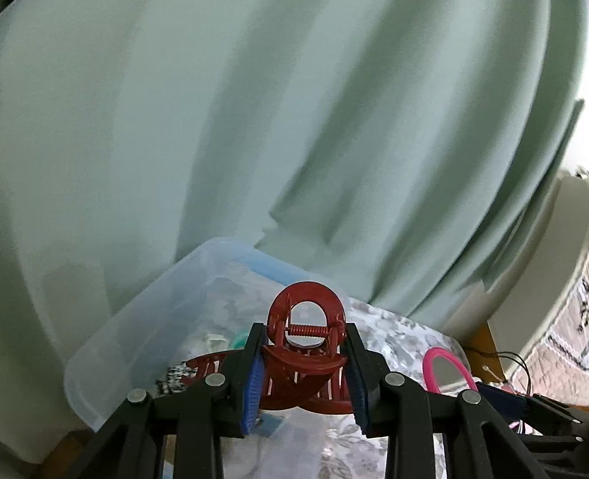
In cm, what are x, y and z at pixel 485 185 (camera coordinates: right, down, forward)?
(35.7, -11.2, 39.0)

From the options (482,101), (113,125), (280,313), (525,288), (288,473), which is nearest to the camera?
(280,313)

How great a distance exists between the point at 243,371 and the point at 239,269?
0.299 metres

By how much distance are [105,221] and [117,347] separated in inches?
5.12

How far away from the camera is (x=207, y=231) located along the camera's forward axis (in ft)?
1.580

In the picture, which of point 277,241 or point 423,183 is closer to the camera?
point 423,183

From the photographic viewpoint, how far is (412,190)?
1.579 feet

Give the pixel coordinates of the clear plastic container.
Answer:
(140, 324)

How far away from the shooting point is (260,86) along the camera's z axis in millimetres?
356

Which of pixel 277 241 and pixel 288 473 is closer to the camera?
pixel 288 473

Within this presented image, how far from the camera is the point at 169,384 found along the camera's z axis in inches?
8.98

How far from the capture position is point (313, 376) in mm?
92

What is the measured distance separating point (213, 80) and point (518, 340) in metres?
0.717

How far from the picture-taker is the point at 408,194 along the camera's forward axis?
485 millimetres

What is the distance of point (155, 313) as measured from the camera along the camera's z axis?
0.245 m

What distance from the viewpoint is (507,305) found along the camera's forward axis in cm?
46.8

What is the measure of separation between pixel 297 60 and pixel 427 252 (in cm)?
43.0

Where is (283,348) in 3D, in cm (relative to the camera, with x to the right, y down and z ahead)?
(-0.4, 4.2, 9.5)
